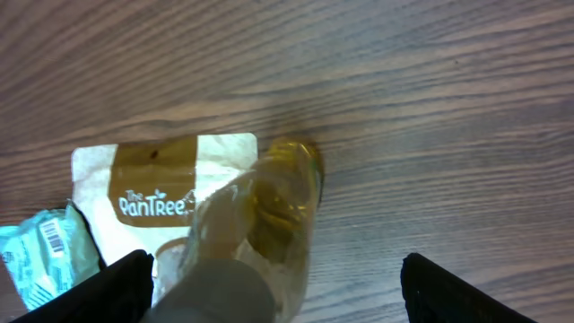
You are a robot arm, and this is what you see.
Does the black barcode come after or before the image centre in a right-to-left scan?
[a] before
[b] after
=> [b]
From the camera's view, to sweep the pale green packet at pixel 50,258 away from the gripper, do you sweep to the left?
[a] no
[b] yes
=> [b]
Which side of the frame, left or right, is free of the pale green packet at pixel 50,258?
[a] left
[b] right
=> [b]
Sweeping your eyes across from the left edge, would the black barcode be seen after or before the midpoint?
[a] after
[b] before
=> [b]
